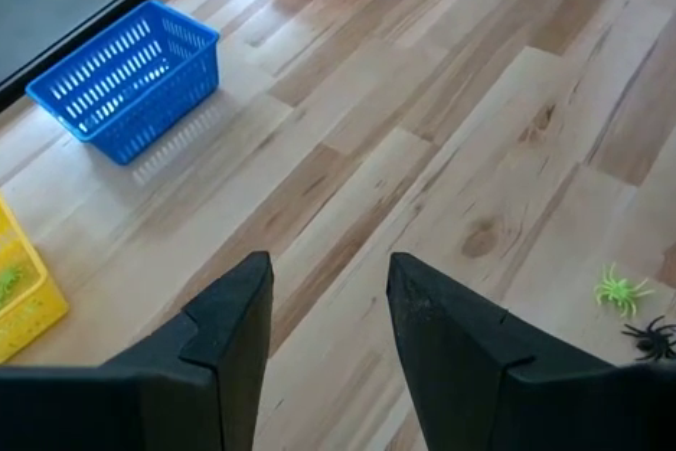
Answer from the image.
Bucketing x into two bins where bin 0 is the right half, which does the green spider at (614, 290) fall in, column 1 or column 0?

Column 0.

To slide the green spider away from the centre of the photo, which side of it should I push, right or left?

Left.

